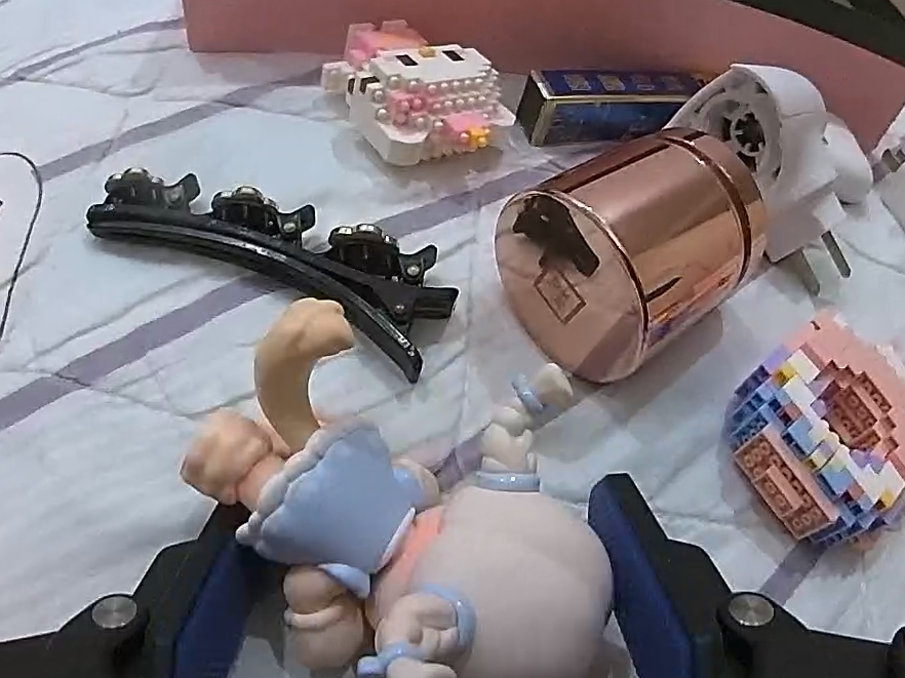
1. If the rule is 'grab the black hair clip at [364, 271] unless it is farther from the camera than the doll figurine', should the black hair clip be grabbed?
No
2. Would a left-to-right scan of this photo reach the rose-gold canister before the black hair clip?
No
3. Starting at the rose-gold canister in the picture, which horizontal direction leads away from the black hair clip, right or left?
Right
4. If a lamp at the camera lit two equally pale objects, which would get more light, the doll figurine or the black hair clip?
The doll figurine
